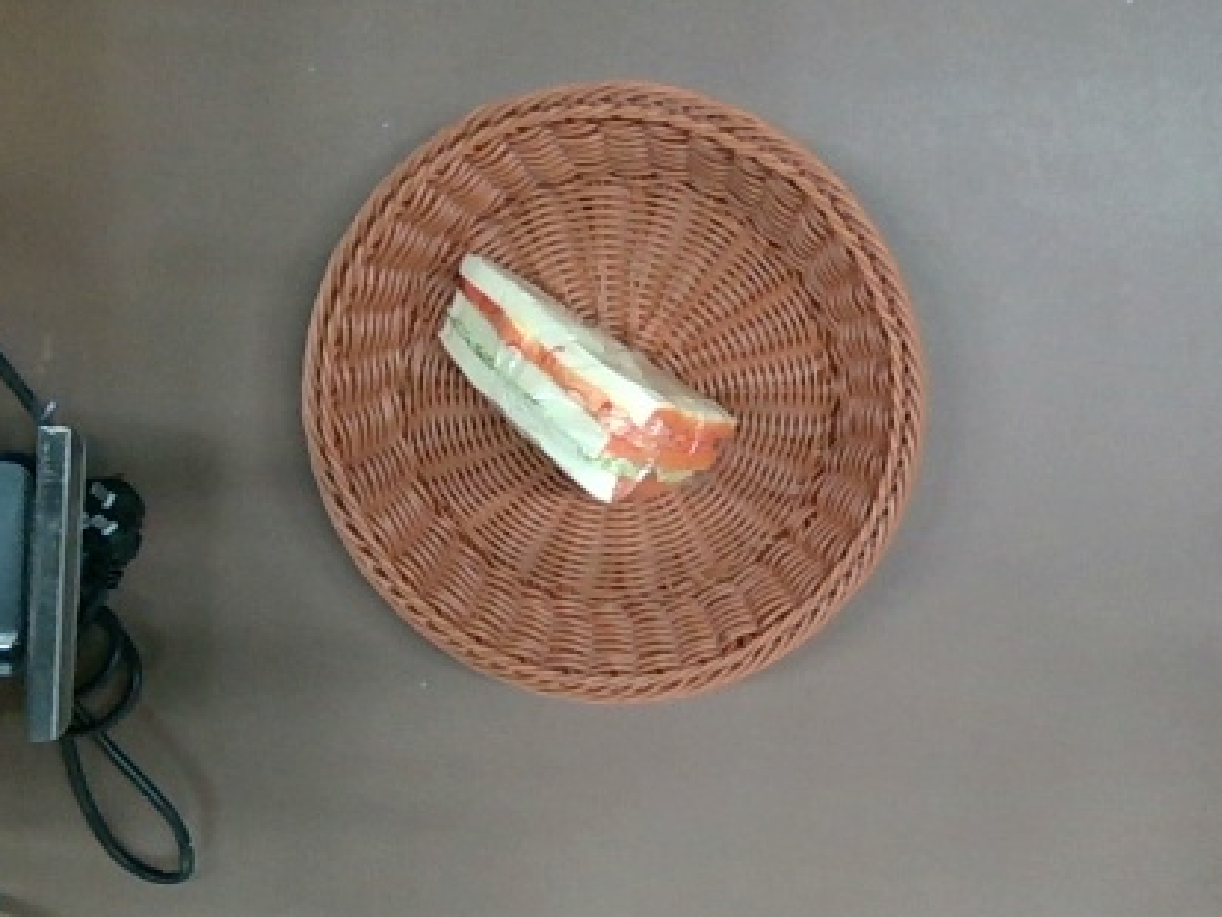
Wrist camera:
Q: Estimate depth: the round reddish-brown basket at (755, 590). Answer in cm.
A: 59.8cm
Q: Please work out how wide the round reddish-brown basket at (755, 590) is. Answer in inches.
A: 11.6in
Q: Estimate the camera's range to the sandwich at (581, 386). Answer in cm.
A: 49.2cm
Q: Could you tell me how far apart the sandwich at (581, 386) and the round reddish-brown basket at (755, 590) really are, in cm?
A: 16.0cm
